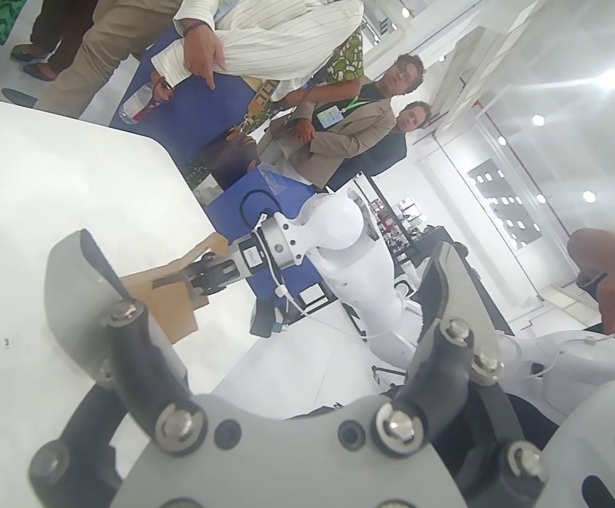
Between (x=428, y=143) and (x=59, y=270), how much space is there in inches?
302.96

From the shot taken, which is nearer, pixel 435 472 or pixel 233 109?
pixel 435 472

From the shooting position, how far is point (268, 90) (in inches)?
31.55

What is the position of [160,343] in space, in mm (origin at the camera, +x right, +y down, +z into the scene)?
(-38, 23, 75)

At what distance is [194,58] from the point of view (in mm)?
622

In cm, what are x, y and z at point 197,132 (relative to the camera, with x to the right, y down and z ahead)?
(-33.2, -36.8, 84.4)

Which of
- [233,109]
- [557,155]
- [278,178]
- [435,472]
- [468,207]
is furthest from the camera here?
[468,207]

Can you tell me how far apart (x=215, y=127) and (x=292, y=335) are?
5.623 feet

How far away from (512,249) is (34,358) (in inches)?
290.32

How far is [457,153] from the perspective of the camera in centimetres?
658.5

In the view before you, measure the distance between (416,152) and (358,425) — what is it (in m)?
7.55

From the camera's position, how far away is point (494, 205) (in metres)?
6.27

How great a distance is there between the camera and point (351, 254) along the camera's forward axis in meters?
0.40

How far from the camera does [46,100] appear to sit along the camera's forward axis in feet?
3.27

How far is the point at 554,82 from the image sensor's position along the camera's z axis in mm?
4797

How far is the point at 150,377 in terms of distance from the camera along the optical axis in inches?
2.57

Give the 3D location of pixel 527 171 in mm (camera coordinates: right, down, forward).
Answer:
(4671, -1731, 6110)

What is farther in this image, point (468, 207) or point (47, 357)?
point (468, 207)

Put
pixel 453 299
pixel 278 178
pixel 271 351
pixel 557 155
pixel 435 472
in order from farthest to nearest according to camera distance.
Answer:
pixel 557 155 > pixel 271 351 > pixel 278 178 > pixel 453 299 > pixel 435 472

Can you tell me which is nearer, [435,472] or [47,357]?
[435,472]

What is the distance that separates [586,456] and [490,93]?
8.01m

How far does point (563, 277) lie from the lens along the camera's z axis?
5.81 metres

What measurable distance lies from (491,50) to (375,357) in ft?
20.18
